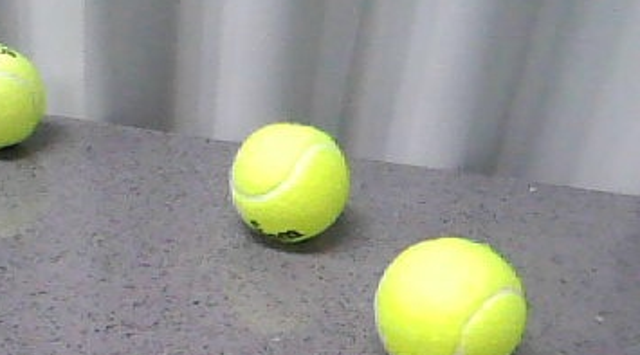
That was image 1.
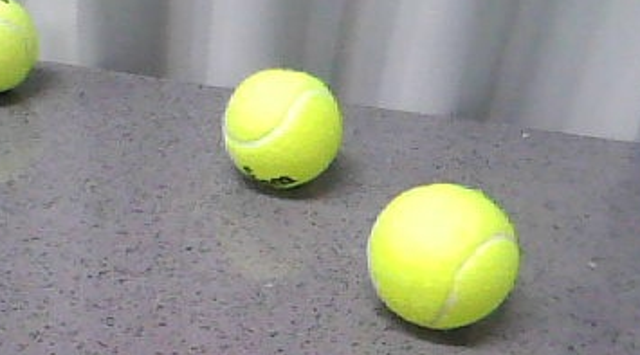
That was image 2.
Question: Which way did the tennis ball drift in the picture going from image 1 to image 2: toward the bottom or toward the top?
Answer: toward the top

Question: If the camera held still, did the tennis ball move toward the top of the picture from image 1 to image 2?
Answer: yes

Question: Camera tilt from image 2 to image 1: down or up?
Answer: up

